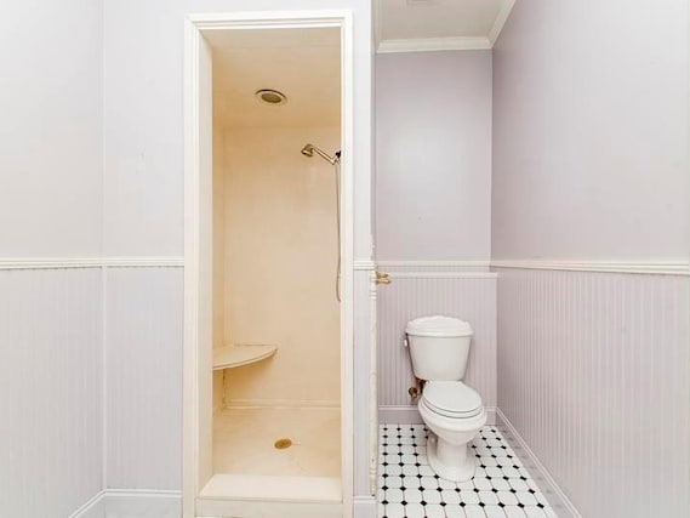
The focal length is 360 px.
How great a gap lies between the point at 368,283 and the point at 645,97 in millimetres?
1077

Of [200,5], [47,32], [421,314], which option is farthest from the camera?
[421,314]

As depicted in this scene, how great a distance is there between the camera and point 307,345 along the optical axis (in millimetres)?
2664

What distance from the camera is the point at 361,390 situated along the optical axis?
4.99 feet

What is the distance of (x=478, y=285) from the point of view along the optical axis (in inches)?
91.5

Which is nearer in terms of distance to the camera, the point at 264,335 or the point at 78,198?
the point at 78,198

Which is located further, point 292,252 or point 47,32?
point 292,252

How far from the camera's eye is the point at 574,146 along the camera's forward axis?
145 centimetres

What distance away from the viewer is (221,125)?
259cm

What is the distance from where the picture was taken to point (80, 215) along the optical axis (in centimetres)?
142

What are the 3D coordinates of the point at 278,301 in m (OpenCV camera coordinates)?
(-0.50, 0.32, 2.67)

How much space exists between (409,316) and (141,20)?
2.07 metres

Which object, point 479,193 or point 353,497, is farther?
point 479,193

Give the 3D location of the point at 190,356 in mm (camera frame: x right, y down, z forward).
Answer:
(-656, 413, 1517)

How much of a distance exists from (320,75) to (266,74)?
291 millimetres

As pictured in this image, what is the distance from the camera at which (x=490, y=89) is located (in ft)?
7.66

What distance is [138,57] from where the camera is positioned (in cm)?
152

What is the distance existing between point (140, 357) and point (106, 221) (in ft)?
1.99

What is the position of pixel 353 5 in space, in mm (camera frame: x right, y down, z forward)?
(35, -1053, 1493)

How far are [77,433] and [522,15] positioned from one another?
9.32ft

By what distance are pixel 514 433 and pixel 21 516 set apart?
2204 millimetres

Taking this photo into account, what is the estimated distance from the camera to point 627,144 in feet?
3.77

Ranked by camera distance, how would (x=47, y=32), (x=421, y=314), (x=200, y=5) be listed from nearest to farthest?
1. (x=47, y=32)
2. (x=200, y=5)
3. (x=421, y=314)
